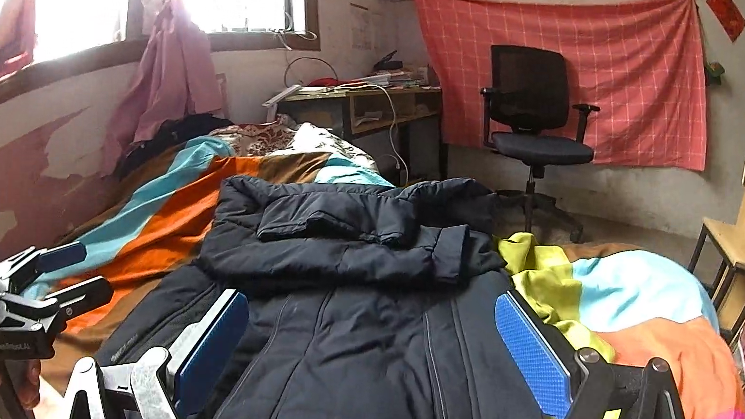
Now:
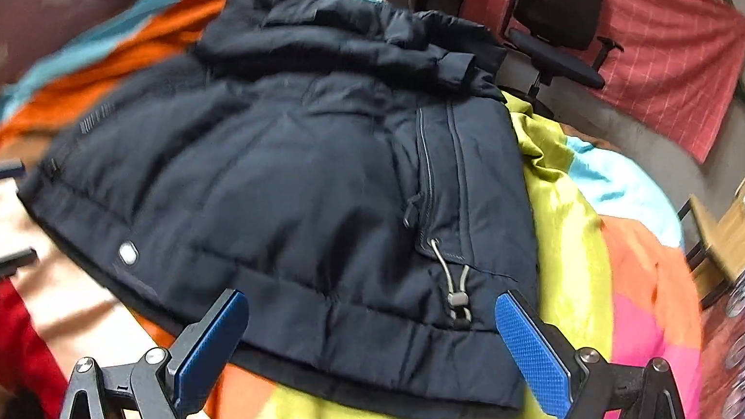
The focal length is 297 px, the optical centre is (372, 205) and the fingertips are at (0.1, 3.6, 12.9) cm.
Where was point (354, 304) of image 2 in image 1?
out of view
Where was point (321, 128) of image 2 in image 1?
[337, 381]
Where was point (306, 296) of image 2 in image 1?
out of view
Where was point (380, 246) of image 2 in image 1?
out of view
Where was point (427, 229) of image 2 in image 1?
out of view
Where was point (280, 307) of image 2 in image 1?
out of view
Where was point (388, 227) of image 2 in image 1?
out of view
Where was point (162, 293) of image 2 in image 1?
out of view
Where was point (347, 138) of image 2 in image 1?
[362, 391]
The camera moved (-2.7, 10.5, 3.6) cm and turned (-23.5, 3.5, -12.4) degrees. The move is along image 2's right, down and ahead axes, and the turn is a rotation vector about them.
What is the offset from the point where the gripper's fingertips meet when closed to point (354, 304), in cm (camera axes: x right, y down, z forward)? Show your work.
Same point in image 1: out of view, so can't triangulate
Depth by eye ≈ 17.1 cm
Right of the camera ≈ -1.1 cm
Down from the camera ≈ 5.9 cm
Offset = (right, down, depth) − fingertips = (-1.1, 5.9, 17.1) − (0.1, 3.6, 12.9) = (-1.2, 2.3, 4.2) cm
Would closing now pinch that exact spot? no
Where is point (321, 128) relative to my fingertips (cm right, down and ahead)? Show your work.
Same point in image 1: (337, 381)
Lens distortion: too large to triangulate
Depth by eye ≈ 25.7 cm
Right of the camera ≈ -4.6 cm
Down from the camera ≈ -6.9 cm
Offset = (right, down, depth) − fingertips = (-4.6, -6.9, 25.7) − (0.1, 3.6, 12.9) = (-4.7, -10.5, 12.8) cm
Would closing now pinch that exact spot? no
